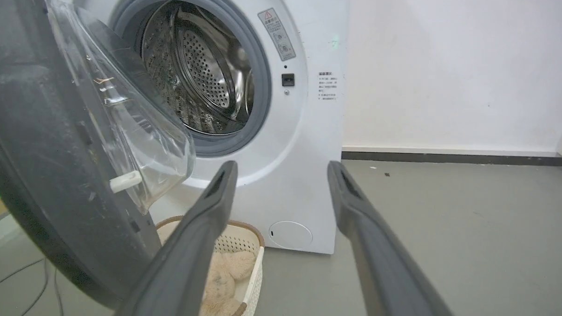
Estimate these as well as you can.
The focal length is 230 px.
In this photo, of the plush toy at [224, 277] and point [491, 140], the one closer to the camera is the plush toy at [224, 277].
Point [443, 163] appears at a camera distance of 94.8 centimetres.
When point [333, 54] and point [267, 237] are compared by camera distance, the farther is point [267, 237].
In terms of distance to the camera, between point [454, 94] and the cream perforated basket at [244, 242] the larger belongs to point [454, 94].
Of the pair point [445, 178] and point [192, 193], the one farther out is point [445, 178].
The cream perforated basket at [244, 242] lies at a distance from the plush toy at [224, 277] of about 9.5 centimetres.
